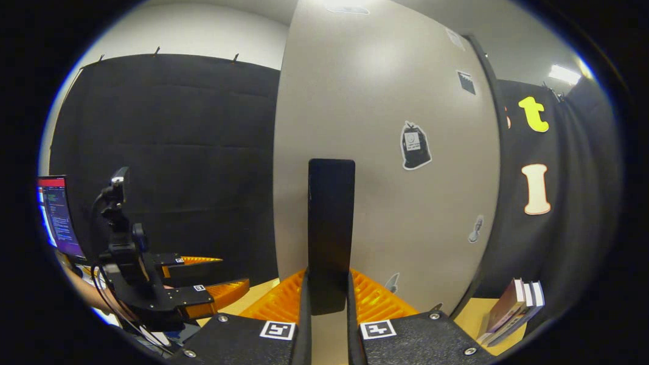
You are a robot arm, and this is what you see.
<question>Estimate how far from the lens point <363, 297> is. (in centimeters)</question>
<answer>9.9</answer>
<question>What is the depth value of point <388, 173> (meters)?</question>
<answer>0.177</answer>
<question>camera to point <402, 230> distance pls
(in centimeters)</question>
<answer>18.9</answer>
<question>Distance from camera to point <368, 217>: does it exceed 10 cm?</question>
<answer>yep</answer>
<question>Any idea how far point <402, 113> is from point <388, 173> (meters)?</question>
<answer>0.073</answer>
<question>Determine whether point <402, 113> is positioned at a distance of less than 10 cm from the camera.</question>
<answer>nope</answer>
